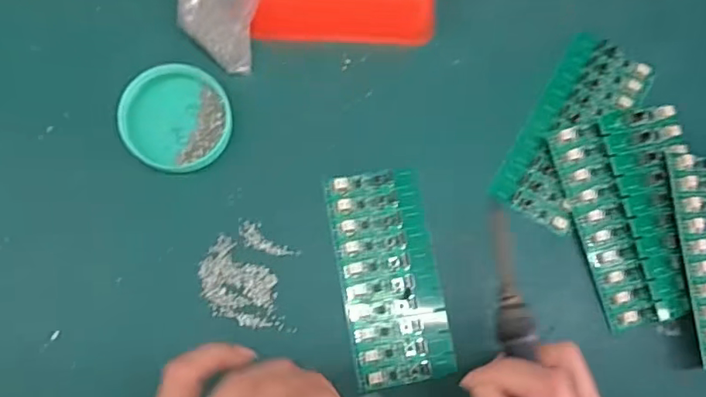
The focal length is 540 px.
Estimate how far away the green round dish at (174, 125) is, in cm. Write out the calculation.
Endpoints: (116, 118), (233, 118)
True span ≈ 7.5 cm
Span in the image = 233 - 116 = 117 px
Distance from the camera = focal length * true span / span in the image = 540 * 7.5 / 117 = 34.6 cm
